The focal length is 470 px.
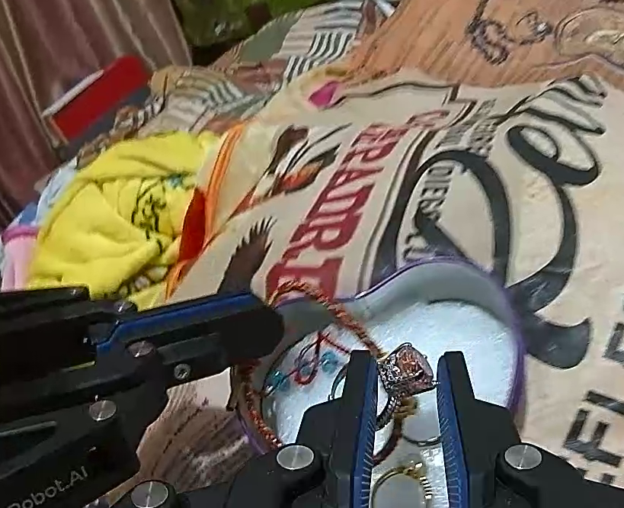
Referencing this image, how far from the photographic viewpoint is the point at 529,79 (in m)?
0.363

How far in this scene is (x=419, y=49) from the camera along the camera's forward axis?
1.430ft

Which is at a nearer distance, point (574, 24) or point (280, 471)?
point (280, 471)

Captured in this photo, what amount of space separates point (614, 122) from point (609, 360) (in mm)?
164

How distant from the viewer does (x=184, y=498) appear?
77mm

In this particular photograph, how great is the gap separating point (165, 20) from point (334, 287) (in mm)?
1773

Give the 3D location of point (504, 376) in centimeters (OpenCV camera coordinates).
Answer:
(6.0, 3.9, 13.7)

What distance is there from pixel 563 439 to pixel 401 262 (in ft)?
0.328

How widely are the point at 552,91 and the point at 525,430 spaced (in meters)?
0.233

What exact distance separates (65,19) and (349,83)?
1.554 meters

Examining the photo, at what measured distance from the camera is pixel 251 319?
14.6 cm

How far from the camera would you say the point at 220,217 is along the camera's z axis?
0.424m

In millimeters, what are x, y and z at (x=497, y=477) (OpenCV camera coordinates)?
(31, 40, 72)

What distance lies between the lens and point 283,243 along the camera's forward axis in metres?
0.246

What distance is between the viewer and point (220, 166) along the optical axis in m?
0.444

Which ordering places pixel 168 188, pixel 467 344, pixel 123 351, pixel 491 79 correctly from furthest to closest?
pixel 168 188 → pixel 491 79 → pixel 467 344 → pixel 123 351

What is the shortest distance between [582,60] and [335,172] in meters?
0.284

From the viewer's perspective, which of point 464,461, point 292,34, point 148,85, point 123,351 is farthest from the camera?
point 148,85

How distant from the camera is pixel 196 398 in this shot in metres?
0.206

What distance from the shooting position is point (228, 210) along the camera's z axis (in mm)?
423

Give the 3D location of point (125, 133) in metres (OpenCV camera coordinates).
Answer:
(-0.355, -0.218, 0.811)

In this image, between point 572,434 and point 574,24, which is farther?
point 574,24
